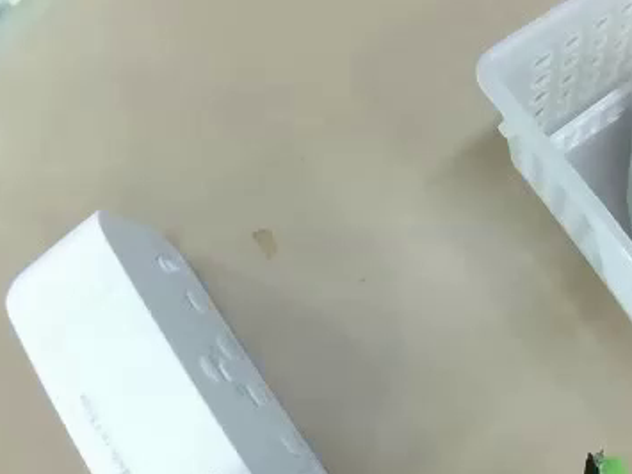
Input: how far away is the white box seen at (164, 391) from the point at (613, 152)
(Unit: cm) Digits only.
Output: 18.8
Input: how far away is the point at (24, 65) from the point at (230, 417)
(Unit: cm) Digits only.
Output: 23.8
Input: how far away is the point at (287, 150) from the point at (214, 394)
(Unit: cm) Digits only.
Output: 11.5
